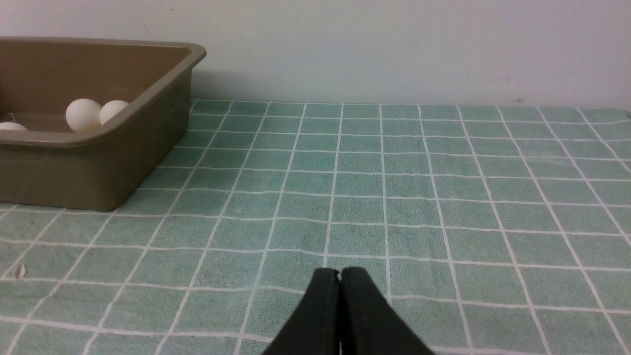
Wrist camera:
Would the spot at pixel (584,111) be farther from the viewpoint than the spot at pixel (80,295)? True or false?
Answer: True.
Q: distance between the spot at pixel (591,130) and the spot at pixel (50,252), in metres?
Answer: 0.546 m.
Need depth of the spot at pixel (50,252) from the camera. [metres]
Answer: 0.357 m.
I need the actual distance from the spot at pixel (80,295) to the spot at pixel (333,40), not the on-screen one. [metres]
Answer: 0.378 m.
Is it the spot at pixel (333,40) or the spot at pixel (443,291) that's farther from the camera?
Answer: The spot at pixel (333,40).
